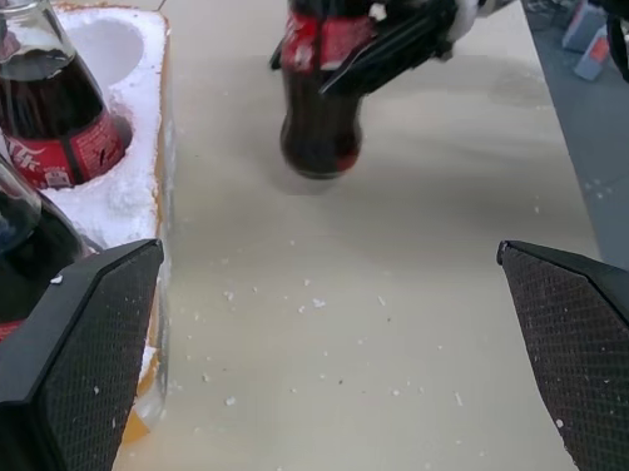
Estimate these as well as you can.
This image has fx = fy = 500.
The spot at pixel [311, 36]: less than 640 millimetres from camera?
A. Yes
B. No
A.
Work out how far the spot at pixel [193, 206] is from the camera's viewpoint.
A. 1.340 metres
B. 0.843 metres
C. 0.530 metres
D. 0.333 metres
D.
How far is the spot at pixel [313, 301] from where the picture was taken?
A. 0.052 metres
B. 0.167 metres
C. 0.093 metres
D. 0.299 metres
D.
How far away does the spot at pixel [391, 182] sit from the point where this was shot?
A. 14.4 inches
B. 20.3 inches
A.
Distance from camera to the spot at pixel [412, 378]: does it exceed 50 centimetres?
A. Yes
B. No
B.
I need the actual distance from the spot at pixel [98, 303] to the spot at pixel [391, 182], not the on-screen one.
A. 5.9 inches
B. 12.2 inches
B.
